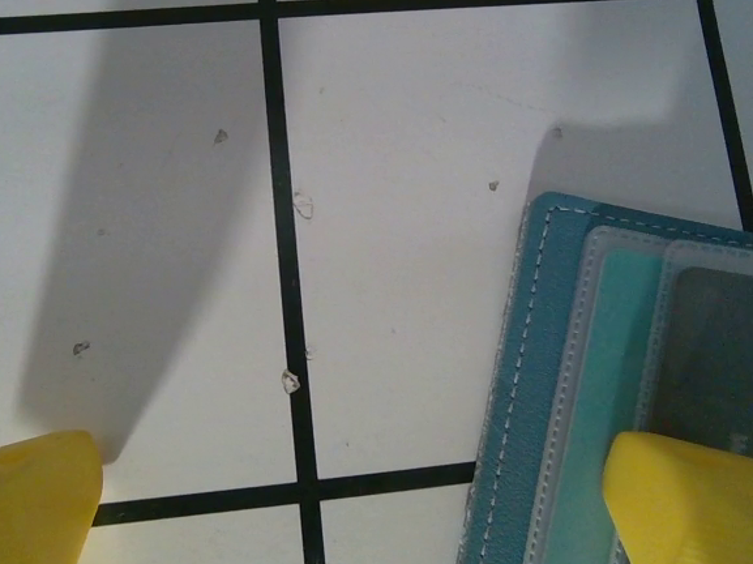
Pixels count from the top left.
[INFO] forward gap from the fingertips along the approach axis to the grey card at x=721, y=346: 1.7 cm
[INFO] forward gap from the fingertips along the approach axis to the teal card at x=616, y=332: 1.8 cm
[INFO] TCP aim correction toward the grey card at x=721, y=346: right by 7.4 cm, then up by 1.3 cm
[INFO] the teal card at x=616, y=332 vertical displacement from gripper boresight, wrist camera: up by 1.5 cm
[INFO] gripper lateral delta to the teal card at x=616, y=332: right by 5.3 cm
